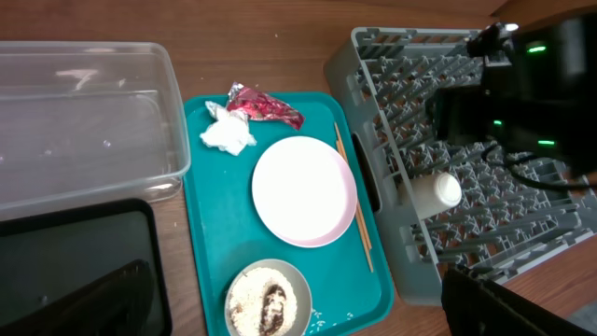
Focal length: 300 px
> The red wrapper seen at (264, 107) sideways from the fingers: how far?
6.0 cm left
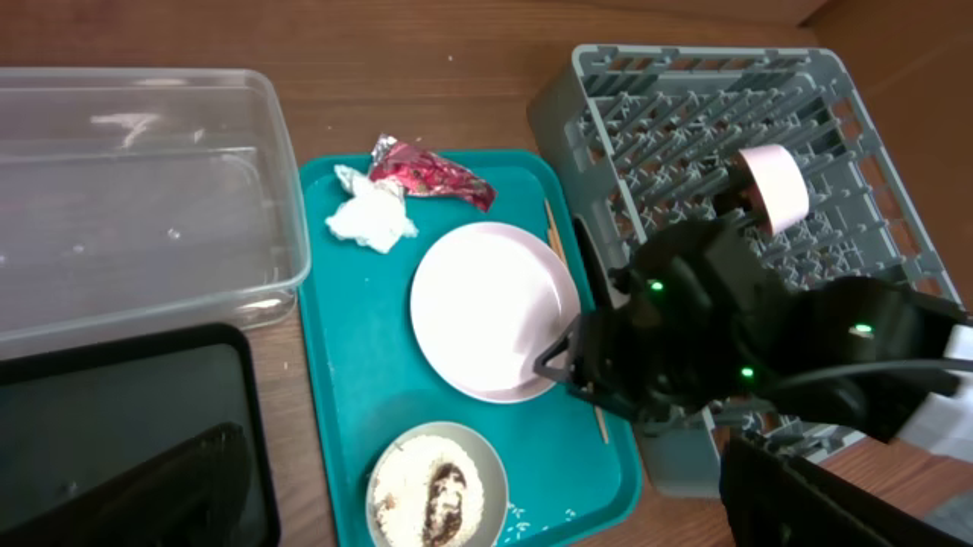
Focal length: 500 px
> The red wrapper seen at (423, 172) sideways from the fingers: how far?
6.7 cm left
